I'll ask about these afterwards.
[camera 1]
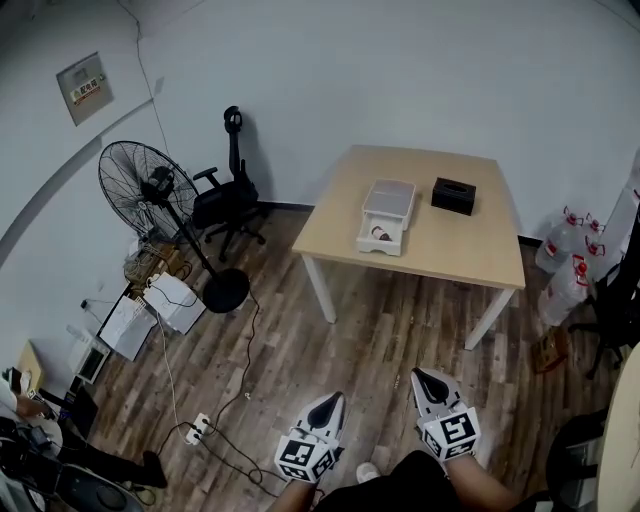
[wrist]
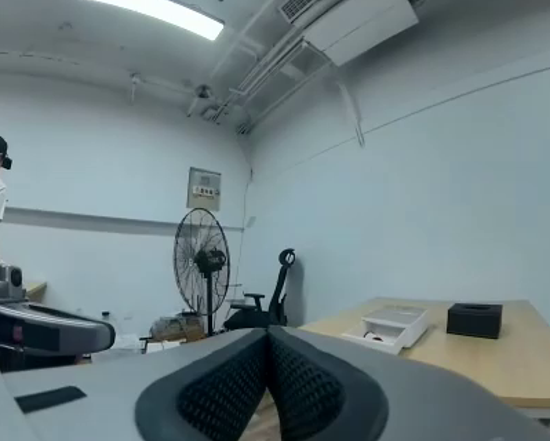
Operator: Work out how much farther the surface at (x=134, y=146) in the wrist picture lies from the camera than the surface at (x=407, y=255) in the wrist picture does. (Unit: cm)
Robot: 77
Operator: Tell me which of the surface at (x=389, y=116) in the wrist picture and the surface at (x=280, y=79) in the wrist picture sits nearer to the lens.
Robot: surface at (x=389, y=116) in the wrist picture
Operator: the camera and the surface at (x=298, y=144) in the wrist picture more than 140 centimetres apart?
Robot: yes
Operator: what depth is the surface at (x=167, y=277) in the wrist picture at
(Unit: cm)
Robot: 222
